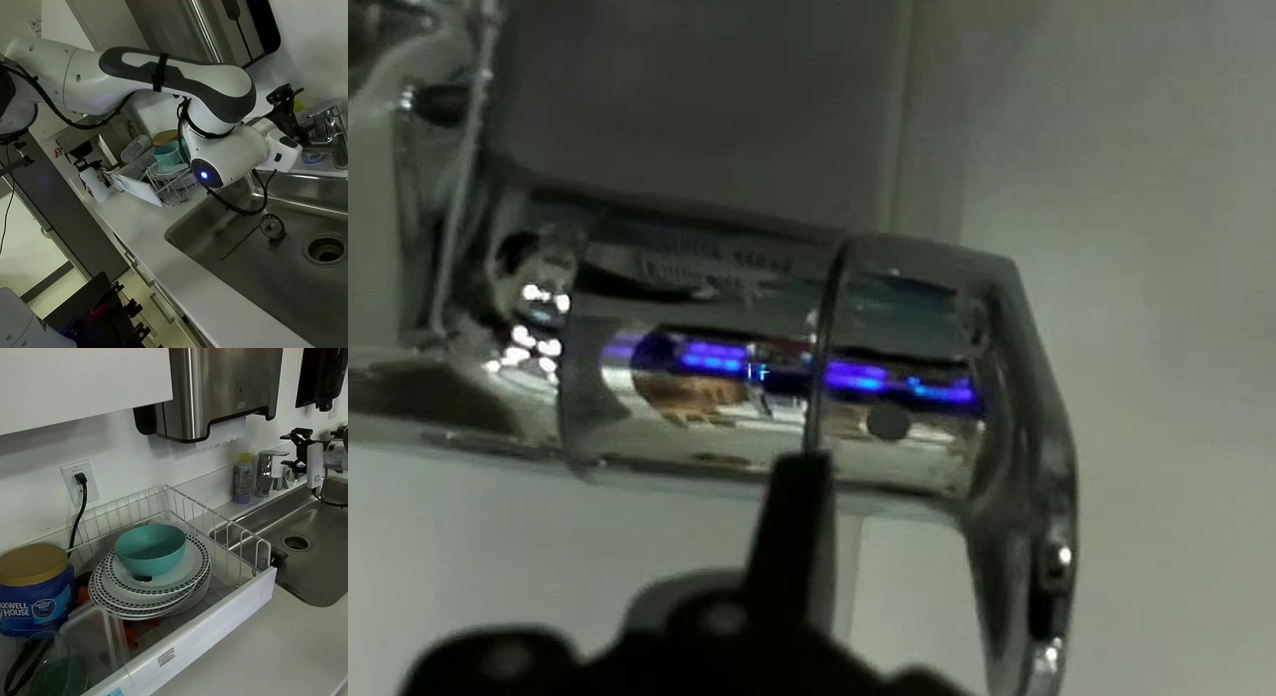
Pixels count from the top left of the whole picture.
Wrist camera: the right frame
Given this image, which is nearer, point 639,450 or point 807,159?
point 639,450

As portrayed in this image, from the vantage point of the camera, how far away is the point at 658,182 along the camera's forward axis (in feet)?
0.974

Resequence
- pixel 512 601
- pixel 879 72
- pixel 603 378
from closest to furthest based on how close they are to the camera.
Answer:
pixel 603 378 → pixel 879 72 → pixel 512 601

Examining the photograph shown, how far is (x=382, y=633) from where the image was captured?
0.350 metres

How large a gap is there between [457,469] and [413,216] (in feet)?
0.543

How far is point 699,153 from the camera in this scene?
0.294 m

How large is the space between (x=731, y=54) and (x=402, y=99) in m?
0.142

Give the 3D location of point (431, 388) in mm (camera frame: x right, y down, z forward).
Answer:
(-67, 7, 225)

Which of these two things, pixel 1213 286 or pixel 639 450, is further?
pixel 1213 286

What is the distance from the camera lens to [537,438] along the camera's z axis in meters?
0.228

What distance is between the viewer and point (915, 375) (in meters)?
0.220

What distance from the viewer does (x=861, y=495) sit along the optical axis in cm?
22.9

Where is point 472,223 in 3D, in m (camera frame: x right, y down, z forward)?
(-0.057, -0.021, 0.214)

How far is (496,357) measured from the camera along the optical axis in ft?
0.724

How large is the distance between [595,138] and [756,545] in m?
0.184

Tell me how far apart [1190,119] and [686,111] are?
119 millimetres

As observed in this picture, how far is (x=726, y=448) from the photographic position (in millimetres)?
225
